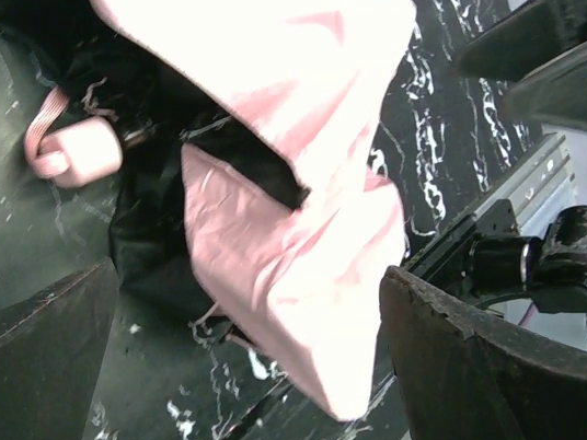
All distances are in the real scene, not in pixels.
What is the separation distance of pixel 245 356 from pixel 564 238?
29.3 centimetres

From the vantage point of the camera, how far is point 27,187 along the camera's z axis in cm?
23.7

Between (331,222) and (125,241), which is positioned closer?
(331,222)

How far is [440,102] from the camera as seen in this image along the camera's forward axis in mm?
498

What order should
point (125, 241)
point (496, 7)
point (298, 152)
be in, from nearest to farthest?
point (298, 152) < point (125, 241) < point (496, 7)

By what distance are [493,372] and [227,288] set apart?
0.132 m

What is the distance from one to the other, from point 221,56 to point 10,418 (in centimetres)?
15.2

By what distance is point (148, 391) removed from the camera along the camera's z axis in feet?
0.913

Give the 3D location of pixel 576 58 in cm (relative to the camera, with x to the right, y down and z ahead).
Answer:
(11.0, -6.3, 19.3)

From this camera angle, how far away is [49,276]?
0.243 meters

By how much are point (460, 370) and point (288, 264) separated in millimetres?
110

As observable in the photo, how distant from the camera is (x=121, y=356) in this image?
26.8cm

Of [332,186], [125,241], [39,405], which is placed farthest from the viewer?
[125,241]

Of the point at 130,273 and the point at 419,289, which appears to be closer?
the point at 419,289

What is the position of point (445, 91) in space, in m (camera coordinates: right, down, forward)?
(0.157, -0.134, 0.505)

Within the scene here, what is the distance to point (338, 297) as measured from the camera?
0.685 feet

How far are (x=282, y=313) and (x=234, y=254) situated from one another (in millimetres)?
33

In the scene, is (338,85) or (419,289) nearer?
(419,289)

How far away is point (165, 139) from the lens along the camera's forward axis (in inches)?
9.86

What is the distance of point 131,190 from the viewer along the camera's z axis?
267 mm

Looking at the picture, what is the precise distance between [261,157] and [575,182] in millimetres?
648

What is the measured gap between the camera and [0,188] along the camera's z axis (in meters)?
0.229

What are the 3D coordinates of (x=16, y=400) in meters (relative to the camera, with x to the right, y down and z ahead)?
(-0.051, 0.033, 0.083)
